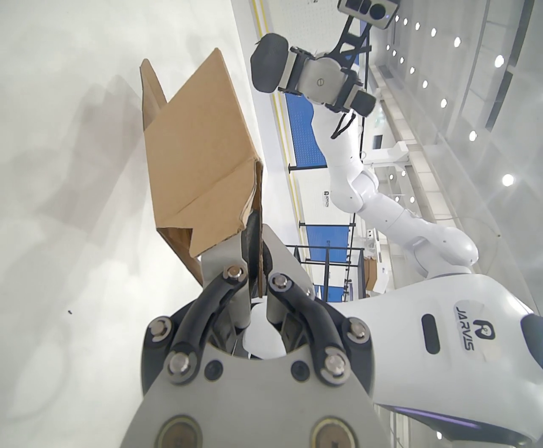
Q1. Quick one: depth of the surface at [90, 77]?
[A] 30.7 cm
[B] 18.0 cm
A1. [B]

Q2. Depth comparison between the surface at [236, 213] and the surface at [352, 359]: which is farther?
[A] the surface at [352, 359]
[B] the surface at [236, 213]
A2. [B]

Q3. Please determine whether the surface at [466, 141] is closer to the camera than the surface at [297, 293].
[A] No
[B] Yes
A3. [A]

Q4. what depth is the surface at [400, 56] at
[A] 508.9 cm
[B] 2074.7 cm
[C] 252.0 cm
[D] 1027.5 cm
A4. [A]

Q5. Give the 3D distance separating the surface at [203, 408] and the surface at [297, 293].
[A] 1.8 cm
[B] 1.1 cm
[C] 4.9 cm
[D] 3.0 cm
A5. [C]

